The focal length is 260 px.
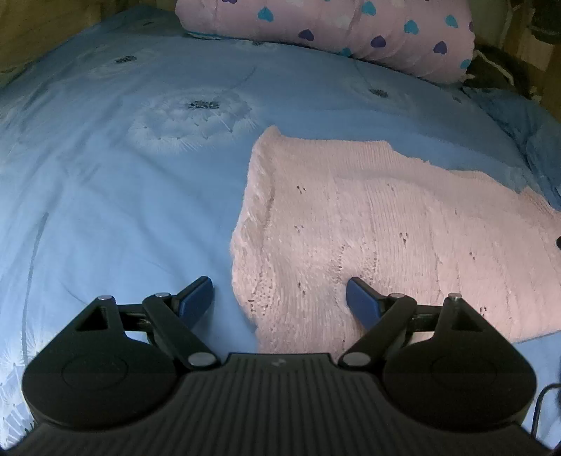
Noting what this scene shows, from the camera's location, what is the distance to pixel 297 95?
1.231ft

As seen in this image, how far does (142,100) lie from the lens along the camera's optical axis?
1.044 feet

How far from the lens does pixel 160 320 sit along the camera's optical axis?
0.078 meters

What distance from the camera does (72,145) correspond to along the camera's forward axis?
246 millimetres

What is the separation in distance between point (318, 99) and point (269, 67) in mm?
161

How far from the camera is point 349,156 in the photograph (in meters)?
0.257

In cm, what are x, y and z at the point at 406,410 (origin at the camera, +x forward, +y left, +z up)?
(3.9, -2.6, -4.0)

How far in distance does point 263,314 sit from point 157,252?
9.6cm

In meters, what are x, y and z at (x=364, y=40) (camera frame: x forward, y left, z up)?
(0.528, -0.214, 0.460)

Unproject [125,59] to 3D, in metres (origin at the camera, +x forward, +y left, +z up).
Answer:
(0.460, 0.374, 0.388)

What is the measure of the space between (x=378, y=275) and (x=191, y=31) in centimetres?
78.2

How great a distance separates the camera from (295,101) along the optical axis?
1.173ft

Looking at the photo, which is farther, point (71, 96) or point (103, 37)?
point (103, 37)

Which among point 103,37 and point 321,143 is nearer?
point 321,143

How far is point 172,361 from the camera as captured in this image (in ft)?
0.187

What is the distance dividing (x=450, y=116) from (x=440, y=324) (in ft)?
1.901

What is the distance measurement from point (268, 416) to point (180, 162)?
241 millimetres

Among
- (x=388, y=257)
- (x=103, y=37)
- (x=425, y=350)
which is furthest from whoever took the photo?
(x=103, y=37)

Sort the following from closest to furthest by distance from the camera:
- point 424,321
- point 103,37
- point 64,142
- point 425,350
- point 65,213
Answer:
point 425,350
point 424,321
point 65,213
point 64,142
point 103,37

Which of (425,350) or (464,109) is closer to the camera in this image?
(425,350)

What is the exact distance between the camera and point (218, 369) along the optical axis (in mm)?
56

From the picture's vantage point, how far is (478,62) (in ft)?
2.277

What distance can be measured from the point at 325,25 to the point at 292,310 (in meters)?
0.659
